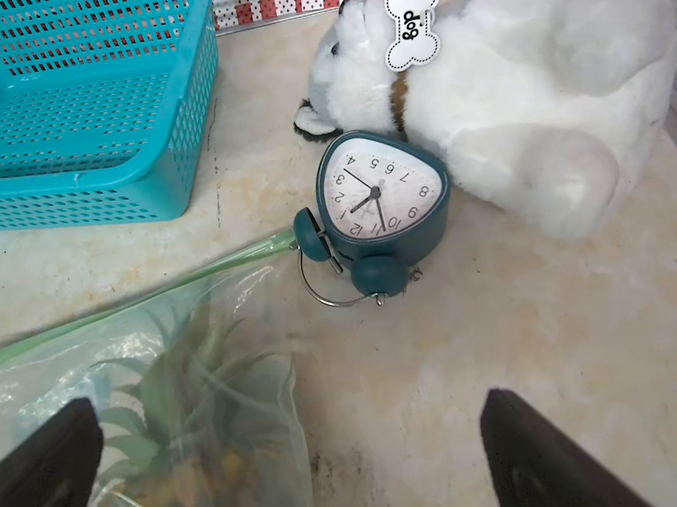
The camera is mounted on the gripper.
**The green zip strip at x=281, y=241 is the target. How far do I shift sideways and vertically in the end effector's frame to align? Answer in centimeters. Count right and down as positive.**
(-0.7, 8.1)

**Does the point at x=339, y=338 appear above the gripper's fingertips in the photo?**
Yes

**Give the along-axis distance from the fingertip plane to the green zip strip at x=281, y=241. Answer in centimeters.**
20.7

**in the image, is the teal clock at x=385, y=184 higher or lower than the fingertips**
Higher

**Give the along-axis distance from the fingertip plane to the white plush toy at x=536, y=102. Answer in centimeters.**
16.2

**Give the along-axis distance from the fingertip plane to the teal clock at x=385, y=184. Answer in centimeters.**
17.8

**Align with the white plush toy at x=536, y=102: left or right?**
right

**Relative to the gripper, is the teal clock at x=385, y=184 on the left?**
No

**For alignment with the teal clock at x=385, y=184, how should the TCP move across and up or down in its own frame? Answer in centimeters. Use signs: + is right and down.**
(6.2, 2.1)

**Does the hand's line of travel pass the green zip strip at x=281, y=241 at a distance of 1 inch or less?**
No

